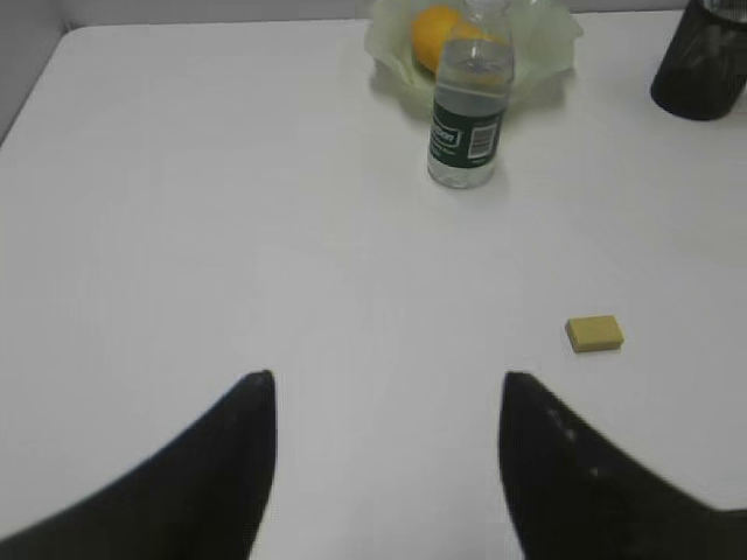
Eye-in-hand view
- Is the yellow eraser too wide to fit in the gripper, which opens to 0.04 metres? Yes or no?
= No
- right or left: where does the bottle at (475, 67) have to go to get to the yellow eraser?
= right
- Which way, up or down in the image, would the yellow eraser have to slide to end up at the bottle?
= up
